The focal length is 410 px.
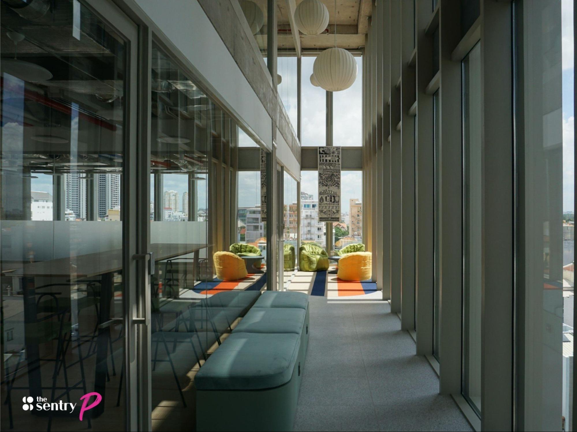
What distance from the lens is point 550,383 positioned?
2047 millimetres

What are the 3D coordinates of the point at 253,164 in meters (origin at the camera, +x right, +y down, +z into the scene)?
(-0.42, -0.61, 4.94)

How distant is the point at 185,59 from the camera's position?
248 centimetres

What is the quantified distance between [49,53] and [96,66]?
0.98 ft

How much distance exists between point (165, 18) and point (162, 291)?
1.43 m

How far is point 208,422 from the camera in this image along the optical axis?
241cm

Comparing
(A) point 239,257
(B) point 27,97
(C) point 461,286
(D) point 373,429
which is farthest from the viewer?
(A) point 239,257

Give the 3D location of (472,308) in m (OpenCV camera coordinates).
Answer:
(1.37, 0.69, 3.08)

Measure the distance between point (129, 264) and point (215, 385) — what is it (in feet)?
3.21

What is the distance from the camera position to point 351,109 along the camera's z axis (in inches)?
464

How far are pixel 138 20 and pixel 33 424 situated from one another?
5.45 ft

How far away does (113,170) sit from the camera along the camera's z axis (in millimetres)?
1737

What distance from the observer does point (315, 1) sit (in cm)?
644

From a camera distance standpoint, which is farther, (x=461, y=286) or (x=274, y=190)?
(x=274, y=190)

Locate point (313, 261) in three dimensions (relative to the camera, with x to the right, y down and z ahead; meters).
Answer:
(0.66, 1.21, 10.89)

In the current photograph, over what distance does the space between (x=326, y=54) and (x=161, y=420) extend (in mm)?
6112

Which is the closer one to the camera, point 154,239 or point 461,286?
point 154,239

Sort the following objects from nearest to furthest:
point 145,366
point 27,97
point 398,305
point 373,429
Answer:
point 27,97
point 145,366
point 373,429
point 398,305

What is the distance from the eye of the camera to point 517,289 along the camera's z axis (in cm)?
238

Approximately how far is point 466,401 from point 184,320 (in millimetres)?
2222

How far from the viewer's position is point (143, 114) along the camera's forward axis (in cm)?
196

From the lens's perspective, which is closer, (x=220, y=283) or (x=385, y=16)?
(x=220, y=283)

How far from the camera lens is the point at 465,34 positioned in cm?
295
